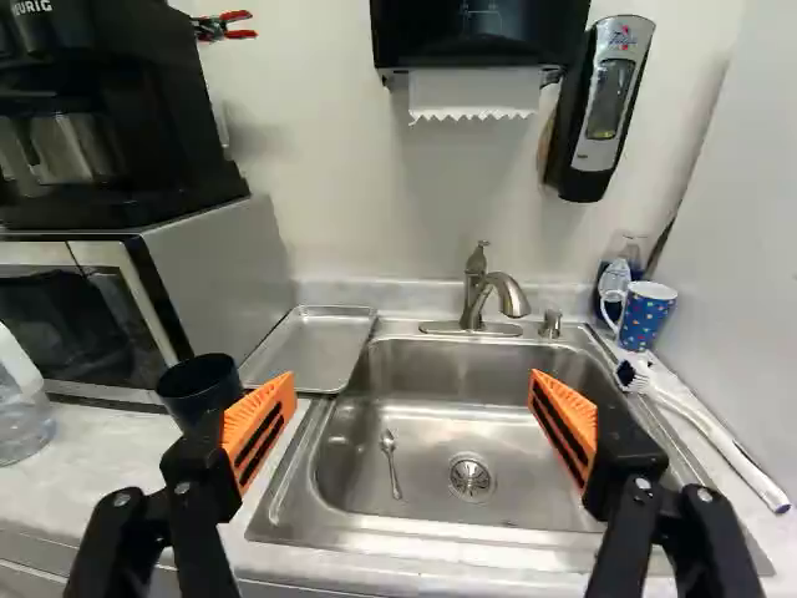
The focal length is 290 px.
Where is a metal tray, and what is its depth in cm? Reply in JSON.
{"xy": [311, 346], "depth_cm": 65.7}
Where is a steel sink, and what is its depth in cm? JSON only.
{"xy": [424, 430], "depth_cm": 69.1}
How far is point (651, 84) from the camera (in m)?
0.505
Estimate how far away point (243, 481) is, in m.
0.125
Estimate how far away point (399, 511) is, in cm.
55.9
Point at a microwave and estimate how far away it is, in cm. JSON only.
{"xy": [112, 310], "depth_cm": 39.2}
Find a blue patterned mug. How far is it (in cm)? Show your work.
Location: (645, 314)
Edge pixels: (618, 341), (647, 283)
Apparent size = √((647 - 618)² + (341 - 283)²) = 65 px
Physical size ≈ 13.0 cm
Distance = focal length · physical size / apparent size = 290 · 13.0 / 65 = 58.0 cm
